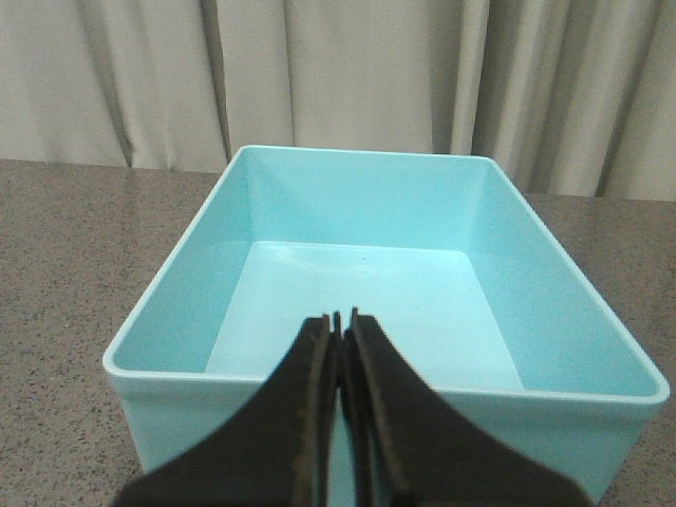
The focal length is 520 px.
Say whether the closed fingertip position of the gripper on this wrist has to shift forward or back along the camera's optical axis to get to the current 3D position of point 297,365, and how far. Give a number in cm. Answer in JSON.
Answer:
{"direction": "back", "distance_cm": 2.7}

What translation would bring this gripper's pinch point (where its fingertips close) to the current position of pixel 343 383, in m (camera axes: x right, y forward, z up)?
(0.001, -0.004, 0.000)

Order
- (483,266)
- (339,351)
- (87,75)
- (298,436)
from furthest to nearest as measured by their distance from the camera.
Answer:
(87,75) → (483,266) → (339,351) → (298,436)

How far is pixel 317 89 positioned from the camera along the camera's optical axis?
2.015ft

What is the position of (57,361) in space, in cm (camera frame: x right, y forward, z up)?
(-19.6, 36.7, -9.0)

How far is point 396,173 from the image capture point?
0.490m

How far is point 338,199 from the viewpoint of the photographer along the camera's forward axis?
19.76 inches

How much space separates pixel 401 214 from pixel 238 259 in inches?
6.45

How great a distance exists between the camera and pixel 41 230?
0.534 m

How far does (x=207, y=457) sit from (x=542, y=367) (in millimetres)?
311

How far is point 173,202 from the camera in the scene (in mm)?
612

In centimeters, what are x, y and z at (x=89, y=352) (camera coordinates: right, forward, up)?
(-17.9, 37.7, -8.6)

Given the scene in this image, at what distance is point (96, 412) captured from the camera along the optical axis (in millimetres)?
328

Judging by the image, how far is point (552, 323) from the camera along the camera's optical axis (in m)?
0.323

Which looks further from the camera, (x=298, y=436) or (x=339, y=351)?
(x=339, y=351)

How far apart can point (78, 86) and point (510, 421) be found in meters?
0.632

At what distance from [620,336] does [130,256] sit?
41.6cm

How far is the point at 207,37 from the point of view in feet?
2.015

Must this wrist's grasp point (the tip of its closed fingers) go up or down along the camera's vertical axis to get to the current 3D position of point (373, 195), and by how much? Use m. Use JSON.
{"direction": "up", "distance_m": 0.068}

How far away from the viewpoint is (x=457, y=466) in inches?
2.39

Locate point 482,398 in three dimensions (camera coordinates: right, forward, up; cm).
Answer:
(5.8, 21.3, -6.8)

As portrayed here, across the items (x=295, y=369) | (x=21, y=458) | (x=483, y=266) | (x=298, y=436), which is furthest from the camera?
(x=483, y=266)

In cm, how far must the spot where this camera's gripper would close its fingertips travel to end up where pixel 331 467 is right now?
14.8

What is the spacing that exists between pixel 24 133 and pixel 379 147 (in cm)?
46.0

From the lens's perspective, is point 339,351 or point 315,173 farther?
point 315,173

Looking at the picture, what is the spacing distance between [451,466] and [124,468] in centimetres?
28.8

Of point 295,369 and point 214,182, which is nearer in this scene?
point 295,369
